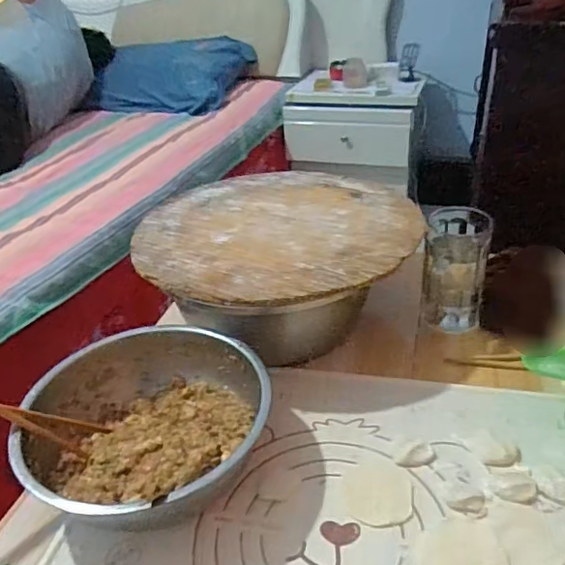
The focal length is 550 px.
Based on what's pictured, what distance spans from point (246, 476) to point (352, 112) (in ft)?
5.028

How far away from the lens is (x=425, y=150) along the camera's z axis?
217.8cm

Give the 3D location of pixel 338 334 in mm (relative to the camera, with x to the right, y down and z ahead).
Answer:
(67, 63, 660)

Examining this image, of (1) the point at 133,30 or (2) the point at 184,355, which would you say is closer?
(2) the point at 184,355

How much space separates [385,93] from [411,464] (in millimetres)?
1515

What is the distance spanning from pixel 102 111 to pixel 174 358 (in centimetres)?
151.1

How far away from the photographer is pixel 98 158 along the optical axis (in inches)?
58.65

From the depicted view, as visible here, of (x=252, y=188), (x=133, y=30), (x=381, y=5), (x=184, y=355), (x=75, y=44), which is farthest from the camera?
(x=133, y=30)

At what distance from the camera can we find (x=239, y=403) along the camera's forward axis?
0.569 m

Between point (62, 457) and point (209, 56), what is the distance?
179.1 cm

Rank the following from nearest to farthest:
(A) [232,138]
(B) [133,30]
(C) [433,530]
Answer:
(C) [433,530]
(A) [232,138]
(B) [133,30]

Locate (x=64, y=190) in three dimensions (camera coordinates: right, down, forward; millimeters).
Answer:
(-515, -218, 1287)

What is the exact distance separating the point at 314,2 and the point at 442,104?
2.022 ft

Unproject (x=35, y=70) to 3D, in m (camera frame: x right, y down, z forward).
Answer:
(-0.753, -0.647, 1.661)

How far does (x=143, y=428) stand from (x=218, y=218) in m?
0.300

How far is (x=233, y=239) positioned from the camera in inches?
26.25

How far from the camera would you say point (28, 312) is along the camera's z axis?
932 mm

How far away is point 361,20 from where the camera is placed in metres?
2.047

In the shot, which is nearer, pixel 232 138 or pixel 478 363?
pixel 478 363

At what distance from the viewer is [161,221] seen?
0.729m

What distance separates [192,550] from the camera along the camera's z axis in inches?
18.21

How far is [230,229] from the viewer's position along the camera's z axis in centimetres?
69.0
